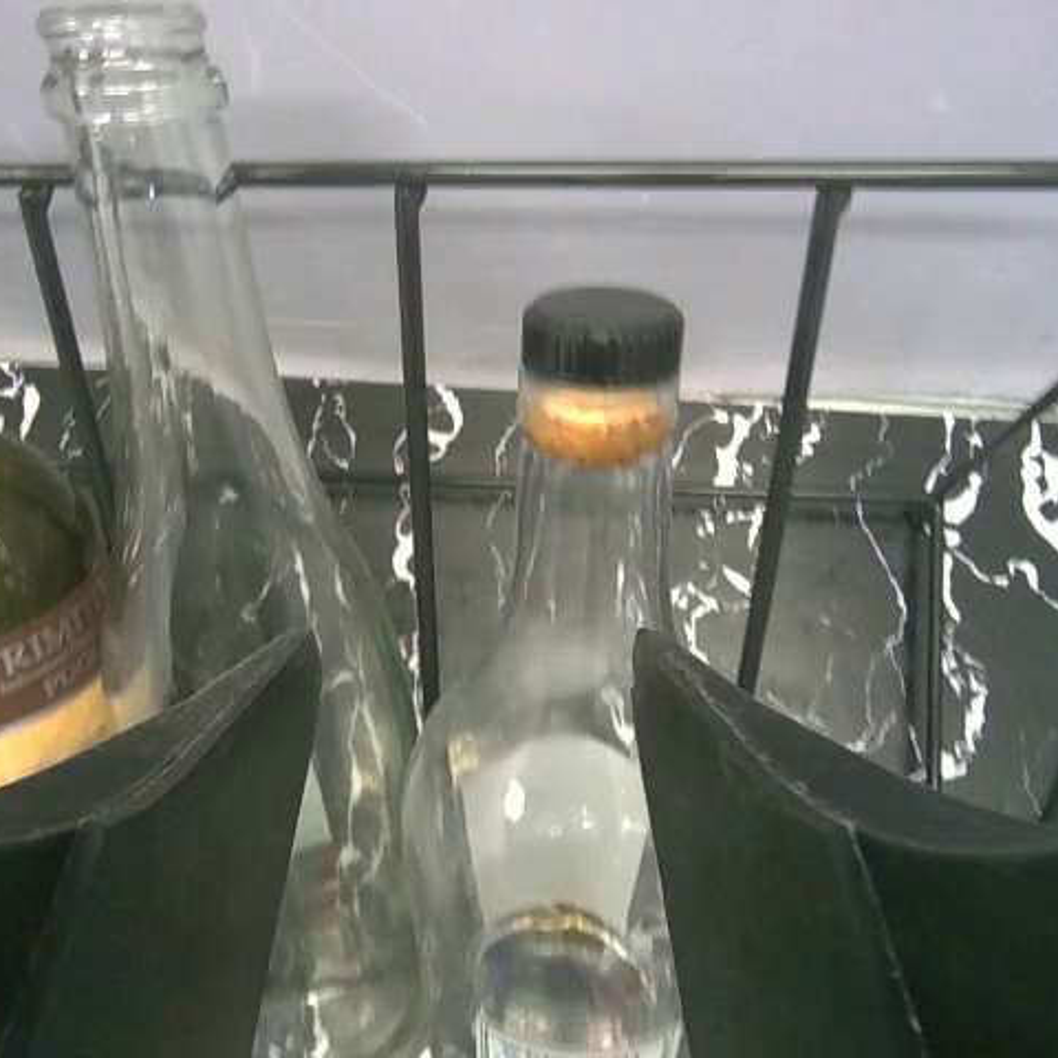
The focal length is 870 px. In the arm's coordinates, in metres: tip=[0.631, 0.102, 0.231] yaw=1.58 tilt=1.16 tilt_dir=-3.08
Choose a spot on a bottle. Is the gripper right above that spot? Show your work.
Bottle: pixel (232, 534)
Spot straight below the gripper: (505, 689)
Offset right in the picture ~ -0.058 m
Offset up in the picture ~ 0.032 m
Picture right, in the arm's axes = (cos(yaw), sin(yaw)) = (cos(1.58), sin(1.58)) = (-0.009, 1.000)
Picture up, in the arm's axes = (-sin(yaw), cos(yaw)) = (-1.000, -0.009)
Move = offset right * picture right + offset up * picture up = -0.058 * (-0.009, 1.000) + 0.032 * (-1.000, -0.009) = (-0.031, -0.058) m
Goal = tip + move = (0.631, 0.102) + (-0.031, -0.058) = (0.600, 0.044) m
Length of the move = sqrt((-0.031)**2 + (-0.058)**2) = 0.066 m
Lined up (within 0.02 m)? 0.066 >= 0.02, so no
